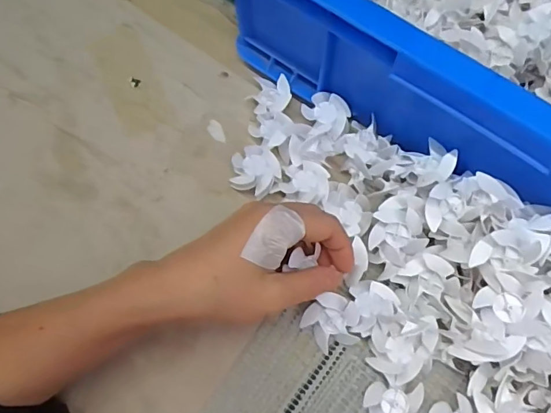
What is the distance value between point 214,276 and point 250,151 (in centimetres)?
13.2

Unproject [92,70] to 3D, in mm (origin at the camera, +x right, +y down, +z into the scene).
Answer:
(-163, -121, 407)

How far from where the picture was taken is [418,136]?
1.187 ft

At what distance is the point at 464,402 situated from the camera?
29.4 centimetres

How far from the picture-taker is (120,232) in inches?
13.80

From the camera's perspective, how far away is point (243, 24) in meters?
0.379

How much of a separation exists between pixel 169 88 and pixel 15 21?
168 mm

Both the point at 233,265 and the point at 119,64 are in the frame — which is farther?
the point at 119,64

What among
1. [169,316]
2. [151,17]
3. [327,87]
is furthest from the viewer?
[151,17]

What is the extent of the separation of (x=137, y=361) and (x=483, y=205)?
256 millimetres

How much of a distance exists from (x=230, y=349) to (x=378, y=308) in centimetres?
10.6

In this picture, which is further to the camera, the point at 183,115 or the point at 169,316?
the point at 183,115

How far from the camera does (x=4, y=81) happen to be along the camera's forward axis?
15.63 inches

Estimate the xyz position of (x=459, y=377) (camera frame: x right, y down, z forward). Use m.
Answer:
(0.125, 0.116, 0.311)

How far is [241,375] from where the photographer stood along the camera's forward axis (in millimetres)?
315

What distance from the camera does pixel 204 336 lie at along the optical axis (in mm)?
321

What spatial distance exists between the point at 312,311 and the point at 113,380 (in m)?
0.139

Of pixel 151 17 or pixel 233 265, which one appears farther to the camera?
pixel 151 17

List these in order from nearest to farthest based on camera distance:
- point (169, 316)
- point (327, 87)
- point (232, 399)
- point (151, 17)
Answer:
point (169, 316)
point (232, 399)
point (327, 87)
point (151, 17)

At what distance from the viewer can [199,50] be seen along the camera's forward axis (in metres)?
0.415

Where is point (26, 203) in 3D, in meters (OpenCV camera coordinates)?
(-0.193, -0.002, 0.354)

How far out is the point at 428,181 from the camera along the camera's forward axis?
0.323m

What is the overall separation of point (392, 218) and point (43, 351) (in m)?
0.235
